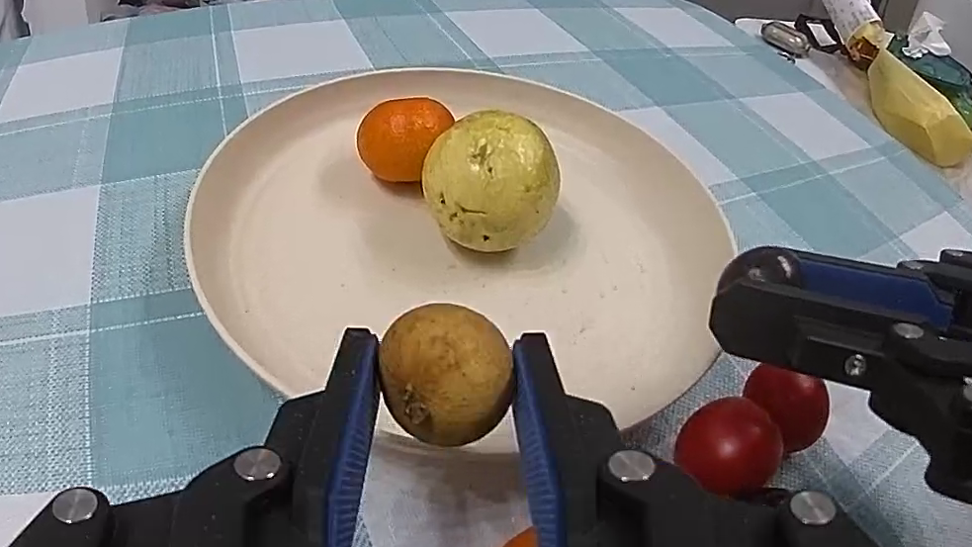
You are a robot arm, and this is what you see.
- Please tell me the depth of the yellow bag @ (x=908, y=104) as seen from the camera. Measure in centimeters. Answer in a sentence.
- The yellow bag @ (x=908, y=104) sits about 52.1 cm away.
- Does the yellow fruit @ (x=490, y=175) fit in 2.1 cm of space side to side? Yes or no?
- No
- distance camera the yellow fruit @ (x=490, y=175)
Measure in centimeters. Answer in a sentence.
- I'd say 19.8 cm.
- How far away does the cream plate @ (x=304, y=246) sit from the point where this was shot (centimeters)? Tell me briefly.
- About 21.8 cm from the camera.
